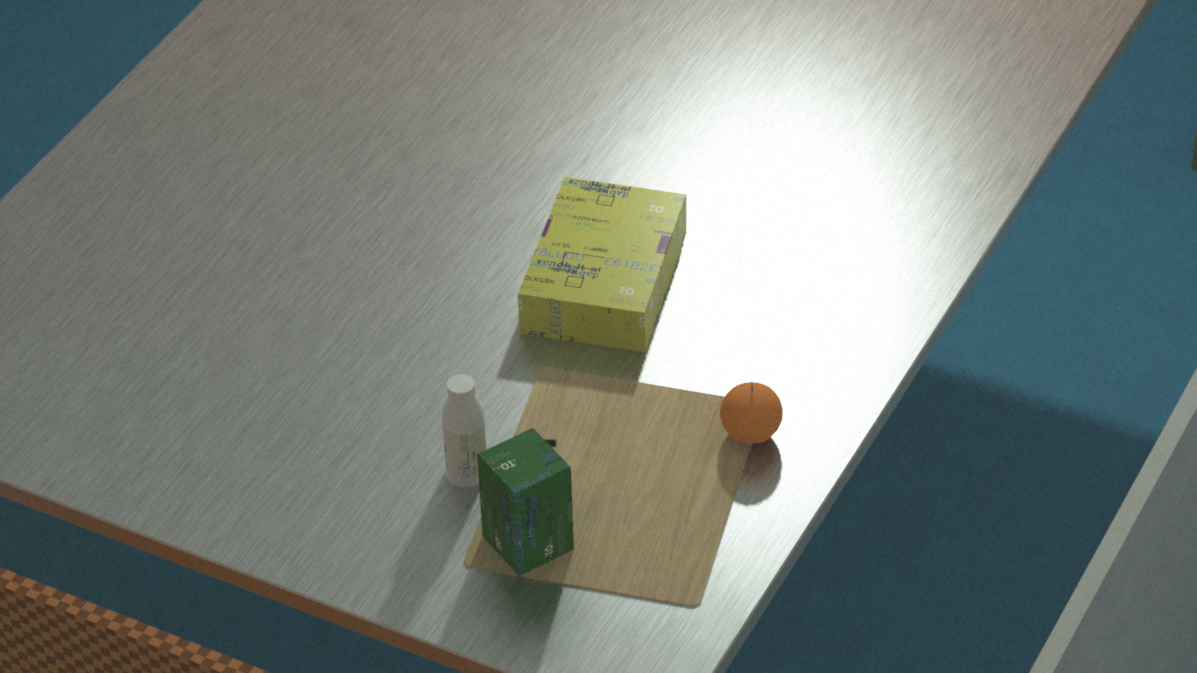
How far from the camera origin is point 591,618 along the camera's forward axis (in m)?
3.306

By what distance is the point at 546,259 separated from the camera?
3.640 metres

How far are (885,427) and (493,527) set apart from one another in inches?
51.85

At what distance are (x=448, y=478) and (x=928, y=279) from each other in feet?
2.091

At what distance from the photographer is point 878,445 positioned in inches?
178.51

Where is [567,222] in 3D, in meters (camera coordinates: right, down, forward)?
(-0.037, -0.133, 3.688)

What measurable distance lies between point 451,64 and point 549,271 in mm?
497

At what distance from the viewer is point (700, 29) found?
4062 mm

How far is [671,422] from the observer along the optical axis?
3519 mm

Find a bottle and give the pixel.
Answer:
(463, 431)

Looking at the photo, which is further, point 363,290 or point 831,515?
point 831,515

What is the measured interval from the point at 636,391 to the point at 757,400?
168 mm

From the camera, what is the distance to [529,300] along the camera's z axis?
359.8 cm

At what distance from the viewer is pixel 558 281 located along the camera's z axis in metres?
3.611

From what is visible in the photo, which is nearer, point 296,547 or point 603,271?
point 296,547

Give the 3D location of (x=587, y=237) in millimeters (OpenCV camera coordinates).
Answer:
(-12, -115, 3667)

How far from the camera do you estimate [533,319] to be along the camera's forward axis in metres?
3.616
